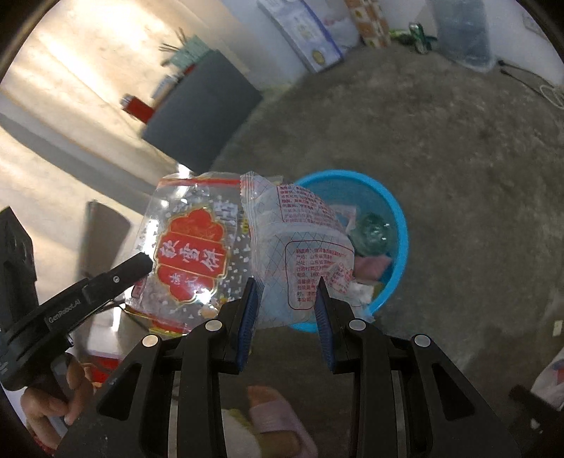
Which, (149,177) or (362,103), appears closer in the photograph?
(362,103)

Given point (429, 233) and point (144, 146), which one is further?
point (144, 146)

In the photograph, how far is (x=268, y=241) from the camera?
110 mm

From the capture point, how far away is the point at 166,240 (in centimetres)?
16.0

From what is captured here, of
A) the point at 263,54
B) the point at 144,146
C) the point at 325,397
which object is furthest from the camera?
the point at 144,146

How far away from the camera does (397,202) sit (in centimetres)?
46.6

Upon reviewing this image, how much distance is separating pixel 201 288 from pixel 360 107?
2.440ft

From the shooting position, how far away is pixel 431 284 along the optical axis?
365 millimetres

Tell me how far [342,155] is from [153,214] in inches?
21.96

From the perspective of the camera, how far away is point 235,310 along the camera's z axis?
0.09 meters

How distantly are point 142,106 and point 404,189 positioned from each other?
1.03 m

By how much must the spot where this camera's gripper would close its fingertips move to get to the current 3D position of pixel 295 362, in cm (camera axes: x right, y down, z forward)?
(1.7, 27.4, 32.6)

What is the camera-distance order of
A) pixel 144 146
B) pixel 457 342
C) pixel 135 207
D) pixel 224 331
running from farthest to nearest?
pixel 135 207, pixel 144 146, pixel 457 342, pixel 224 331

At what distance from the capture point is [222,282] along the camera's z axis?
0.16m

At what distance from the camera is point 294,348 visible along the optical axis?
471 millimetres

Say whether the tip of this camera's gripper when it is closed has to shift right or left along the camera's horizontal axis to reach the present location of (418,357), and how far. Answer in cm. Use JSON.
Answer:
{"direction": "right", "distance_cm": 4.2}

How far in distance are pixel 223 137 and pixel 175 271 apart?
3.176 feet

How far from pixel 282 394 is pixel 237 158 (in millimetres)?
873

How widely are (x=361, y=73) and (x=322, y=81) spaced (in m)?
0.18

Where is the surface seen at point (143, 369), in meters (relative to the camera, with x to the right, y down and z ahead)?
(-0.045, 0.043, 0.047)

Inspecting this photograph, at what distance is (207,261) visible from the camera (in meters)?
0.16

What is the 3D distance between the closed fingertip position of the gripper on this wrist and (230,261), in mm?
59

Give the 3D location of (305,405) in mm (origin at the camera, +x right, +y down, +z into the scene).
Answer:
(42, 412, 397)

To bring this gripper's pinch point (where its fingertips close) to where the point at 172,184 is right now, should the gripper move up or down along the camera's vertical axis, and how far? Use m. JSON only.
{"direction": "up", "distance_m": 0.082}

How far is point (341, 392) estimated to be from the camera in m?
0.37

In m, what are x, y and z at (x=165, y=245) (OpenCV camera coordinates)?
(-0.101, 0.011, 0.159)
